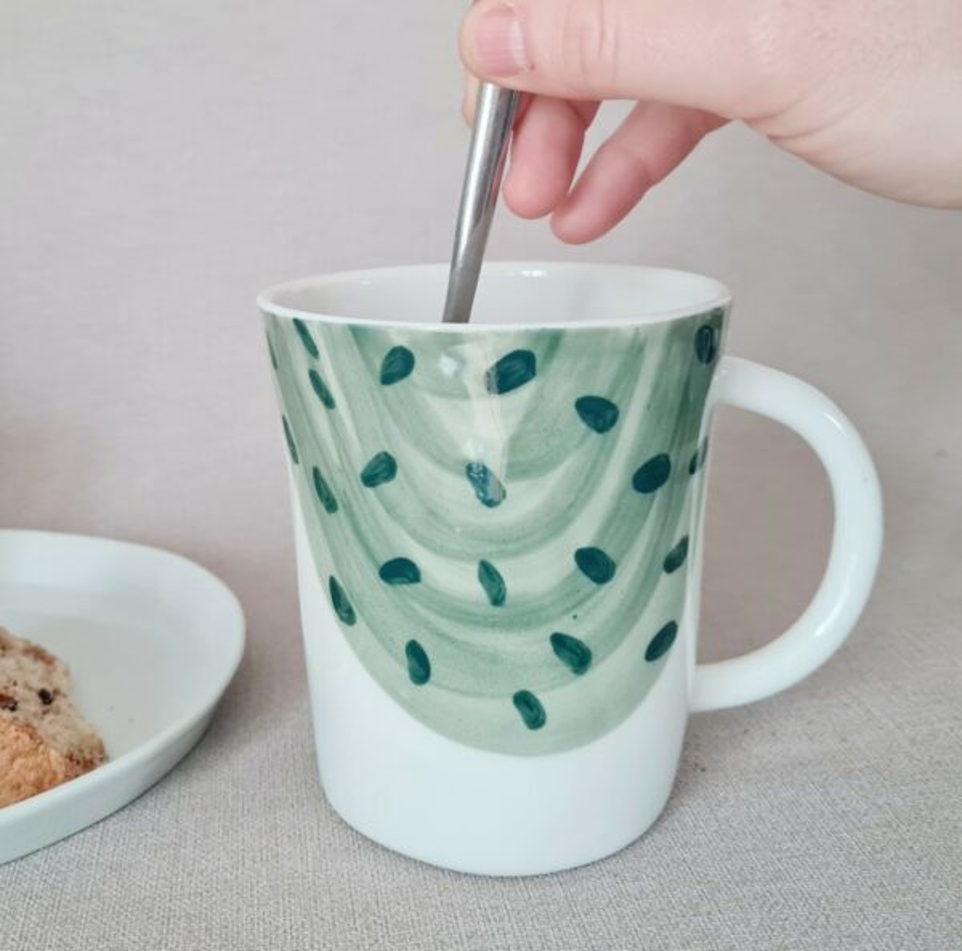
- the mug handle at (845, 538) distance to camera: 37.1 cm
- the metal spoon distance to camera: 36.4 cm
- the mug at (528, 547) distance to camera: 34.1 cm
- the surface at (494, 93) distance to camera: 35.9 cm
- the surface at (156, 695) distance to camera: 43.4 cm
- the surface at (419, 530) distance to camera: 34.3 cm
